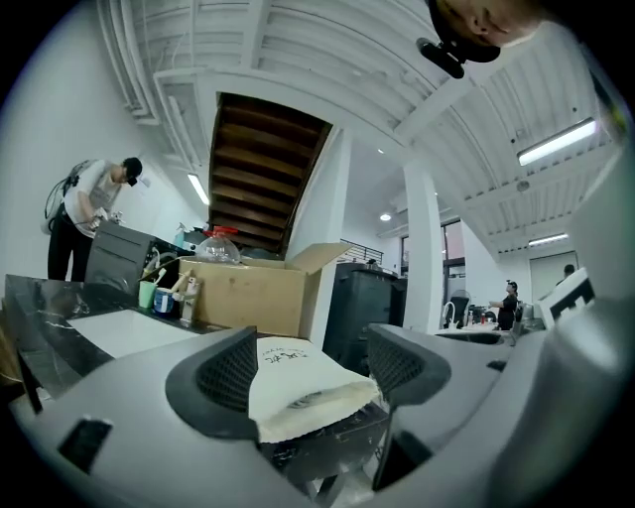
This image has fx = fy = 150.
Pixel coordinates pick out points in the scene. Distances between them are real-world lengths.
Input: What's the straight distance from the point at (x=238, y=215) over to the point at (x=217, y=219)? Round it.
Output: Roughly 0.4 m.
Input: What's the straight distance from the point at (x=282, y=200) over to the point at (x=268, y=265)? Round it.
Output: Roughly 1.3 m.
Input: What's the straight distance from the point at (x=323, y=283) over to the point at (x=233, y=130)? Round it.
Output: Roughly 1.9 m.
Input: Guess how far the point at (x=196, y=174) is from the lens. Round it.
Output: Estimated at 2.2 m.
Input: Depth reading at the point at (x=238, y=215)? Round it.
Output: It's 2.1 m away.
